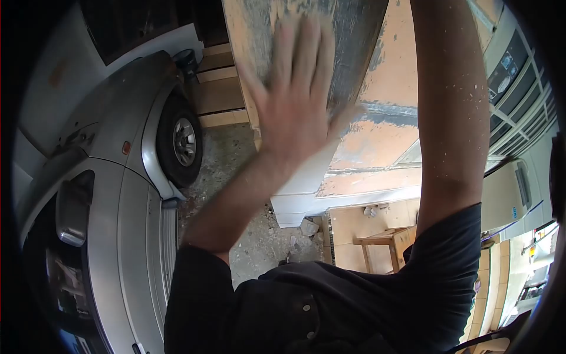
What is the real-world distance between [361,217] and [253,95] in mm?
1285

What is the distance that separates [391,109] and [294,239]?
1302 millimetres

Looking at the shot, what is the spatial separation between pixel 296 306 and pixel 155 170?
114.9 cm

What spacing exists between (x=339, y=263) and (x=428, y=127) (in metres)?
1.180

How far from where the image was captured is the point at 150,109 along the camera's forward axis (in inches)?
32.37

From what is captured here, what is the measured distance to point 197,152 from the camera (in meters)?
1.592

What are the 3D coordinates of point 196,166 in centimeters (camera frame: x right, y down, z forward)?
(-89.5, -10.1, 158.7)

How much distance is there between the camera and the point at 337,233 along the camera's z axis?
122.6 centimetres

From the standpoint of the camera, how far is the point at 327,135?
21.8 cm

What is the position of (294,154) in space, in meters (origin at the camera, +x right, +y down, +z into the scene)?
(0.007, -0.029, 0.225)

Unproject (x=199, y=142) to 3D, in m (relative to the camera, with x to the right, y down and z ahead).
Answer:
(-0.908, -0.356, 1.658)

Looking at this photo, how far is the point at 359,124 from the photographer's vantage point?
0.397 m

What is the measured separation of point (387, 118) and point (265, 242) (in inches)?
52.47

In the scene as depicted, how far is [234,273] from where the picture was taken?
134.2 cm

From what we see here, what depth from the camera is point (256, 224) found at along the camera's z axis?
1.463m

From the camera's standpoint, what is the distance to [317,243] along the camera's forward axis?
1.433 meters

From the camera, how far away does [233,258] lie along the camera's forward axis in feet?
4.510
